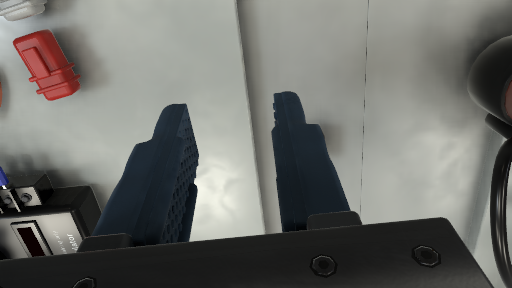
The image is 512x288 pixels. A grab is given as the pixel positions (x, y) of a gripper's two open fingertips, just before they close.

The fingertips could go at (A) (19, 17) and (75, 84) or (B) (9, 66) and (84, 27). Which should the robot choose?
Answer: B

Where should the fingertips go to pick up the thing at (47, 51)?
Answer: [[26, 73], [85, 51]]

